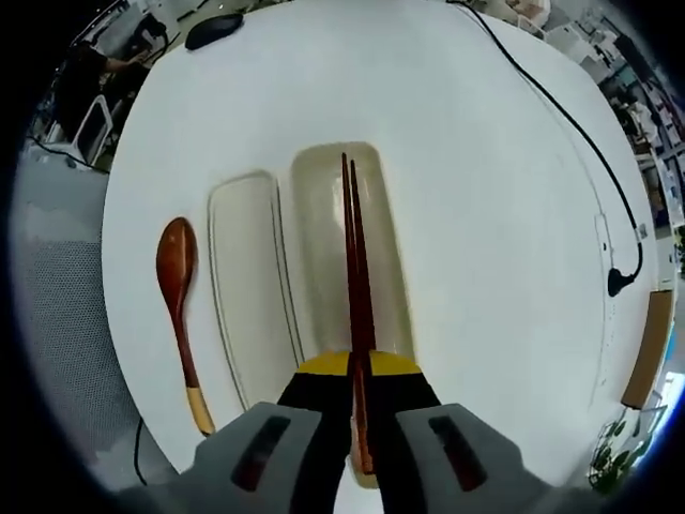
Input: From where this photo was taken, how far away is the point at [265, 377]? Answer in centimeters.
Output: 12.5 cm
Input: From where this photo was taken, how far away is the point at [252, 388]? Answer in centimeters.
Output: 12.3 cm
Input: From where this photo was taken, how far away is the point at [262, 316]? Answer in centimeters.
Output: 13.0 cm
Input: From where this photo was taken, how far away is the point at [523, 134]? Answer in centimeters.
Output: 15.6 cm
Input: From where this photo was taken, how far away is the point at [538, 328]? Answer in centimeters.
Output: 13.5 cm
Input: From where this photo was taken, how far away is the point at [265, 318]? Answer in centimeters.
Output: 13.0 cm
